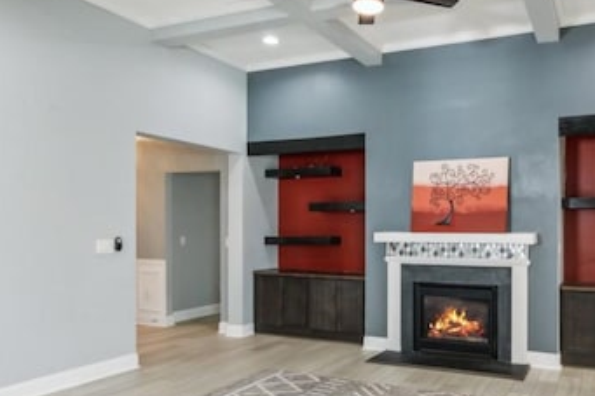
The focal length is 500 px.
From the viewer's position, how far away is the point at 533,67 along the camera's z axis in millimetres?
4867

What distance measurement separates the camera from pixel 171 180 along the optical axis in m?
7.81

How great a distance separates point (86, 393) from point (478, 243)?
3.83m

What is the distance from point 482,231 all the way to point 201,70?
3667 millimetres

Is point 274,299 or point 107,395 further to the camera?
point 274,299

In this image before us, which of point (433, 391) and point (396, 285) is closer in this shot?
point (433, 391)

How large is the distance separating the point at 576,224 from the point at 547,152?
3.00ft

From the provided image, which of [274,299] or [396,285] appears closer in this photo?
[396,285]

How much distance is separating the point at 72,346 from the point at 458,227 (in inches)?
150

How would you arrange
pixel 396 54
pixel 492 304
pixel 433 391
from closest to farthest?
pixel 433 391, pixel 492 304, pixel 396 54

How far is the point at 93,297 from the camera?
497cm

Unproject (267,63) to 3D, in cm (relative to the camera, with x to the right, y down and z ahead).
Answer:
(-30, -165, 652)

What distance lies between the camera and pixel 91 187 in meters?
4.99

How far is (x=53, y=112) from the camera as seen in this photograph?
4740 mm

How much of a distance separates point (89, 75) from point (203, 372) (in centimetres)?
293

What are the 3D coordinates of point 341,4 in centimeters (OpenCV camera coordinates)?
(41, -165, 443)

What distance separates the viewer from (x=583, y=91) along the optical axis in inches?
181

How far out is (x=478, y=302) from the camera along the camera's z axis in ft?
16.3

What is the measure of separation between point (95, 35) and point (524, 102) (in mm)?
4142

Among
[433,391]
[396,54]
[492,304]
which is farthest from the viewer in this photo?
[396,54]

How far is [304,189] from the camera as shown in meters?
6.89

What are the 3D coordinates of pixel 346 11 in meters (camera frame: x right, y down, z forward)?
(0.47, -1.63, 4.53)

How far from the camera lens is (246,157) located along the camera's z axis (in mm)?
6786
